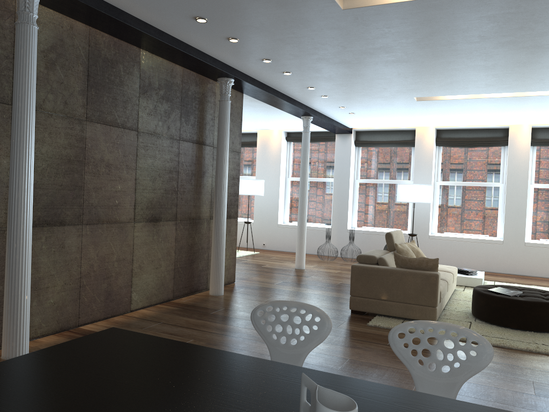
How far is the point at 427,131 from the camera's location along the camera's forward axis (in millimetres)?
10324

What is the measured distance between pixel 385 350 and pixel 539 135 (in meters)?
7.40

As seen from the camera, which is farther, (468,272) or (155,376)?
(468,272)

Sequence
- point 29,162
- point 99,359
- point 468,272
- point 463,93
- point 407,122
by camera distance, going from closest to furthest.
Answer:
point 99,359
point 29,162
point 463,93
point 468,272
point 407,122

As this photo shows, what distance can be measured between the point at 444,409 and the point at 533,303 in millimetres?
4342

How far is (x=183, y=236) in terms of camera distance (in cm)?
608

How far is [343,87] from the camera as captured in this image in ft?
22.9

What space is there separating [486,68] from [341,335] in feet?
11.8

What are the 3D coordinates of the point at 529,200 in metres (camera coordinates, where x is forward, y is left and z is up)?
(9.77, -5.24, 0.12)

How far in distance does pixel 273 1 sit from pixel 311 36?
2.97 feet

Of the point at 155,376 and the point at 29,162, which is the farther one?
the point at 29,162

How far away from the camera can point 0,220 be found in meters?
3.85

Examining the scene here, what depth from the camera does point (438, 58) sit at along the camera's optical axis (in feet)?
17.6

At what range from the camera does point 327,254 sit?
11.3 meters

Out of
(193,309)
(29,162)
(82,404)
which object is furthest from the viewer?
(193,309)

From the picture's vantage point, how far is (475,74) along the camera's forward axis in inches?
235

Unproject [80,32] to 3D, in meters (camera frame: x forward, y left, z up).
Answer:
(4.46, 1.82, 1.63)

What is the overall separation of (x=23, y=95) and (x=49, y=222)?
1.17 meters

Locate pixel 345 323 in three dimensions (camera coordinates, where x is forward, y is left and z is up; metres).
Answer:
(5.24, -0.78, -1.29)

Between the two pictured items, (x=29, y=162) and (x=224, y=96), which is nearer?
(x=29, y=162)

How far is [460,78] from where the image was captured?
243 inches

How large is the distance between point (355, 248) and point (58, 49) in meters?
8.11

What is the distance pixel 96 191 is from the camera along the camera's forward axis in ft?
15.6
